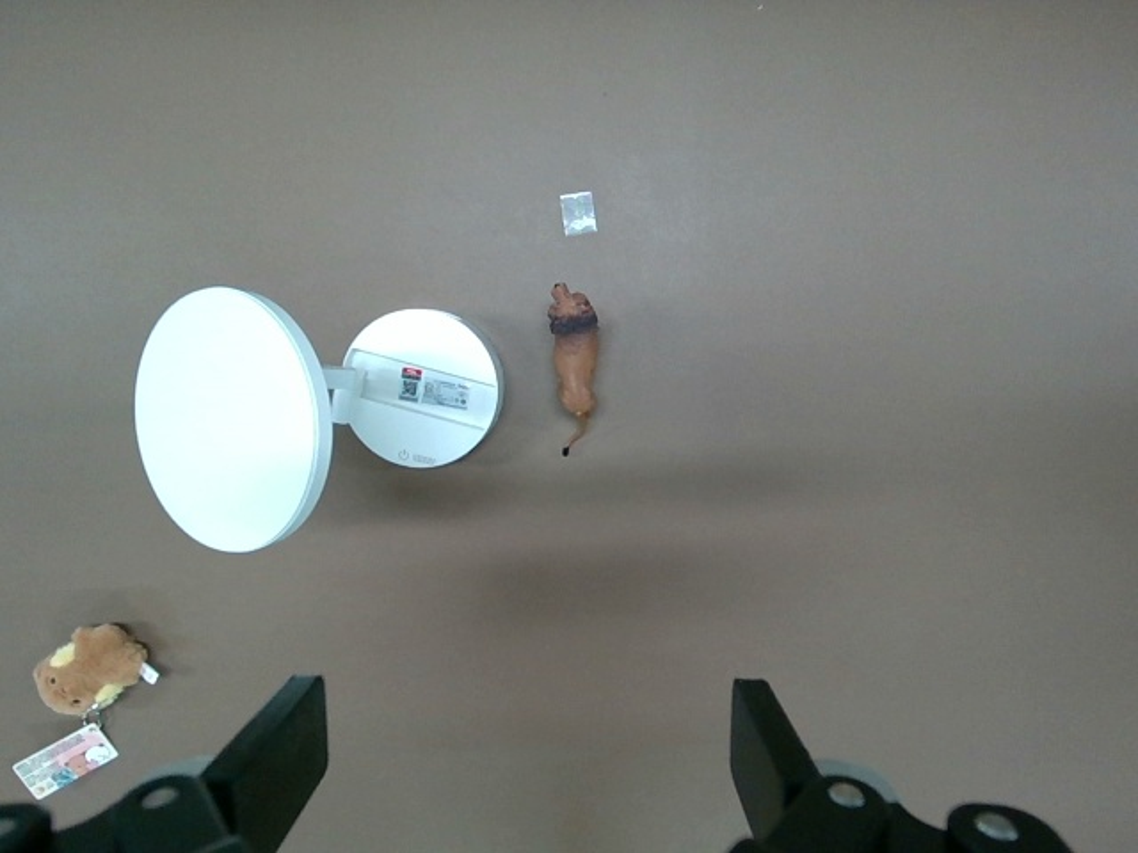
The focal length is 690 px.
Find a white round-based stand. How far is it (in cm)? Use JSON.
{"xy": [235, 409], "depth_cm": 29.7}
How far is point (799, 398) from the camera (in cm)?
52.9
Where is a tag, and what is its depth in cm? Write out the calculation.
Location: (84, 750)
Edge pixels: (55, 742), (75, 779)
Size in pixels = √((75 − 55)² + (779 − 742)²) = 42 px
Physical size ≈ 3.7 cm
Depth = focal length × physical size ÷ size in pixels = 690 × 3.7 ÷ 42 = 60.8 cm
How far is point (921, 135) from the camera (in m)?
0.50
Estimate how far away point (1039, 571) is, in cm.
54.3
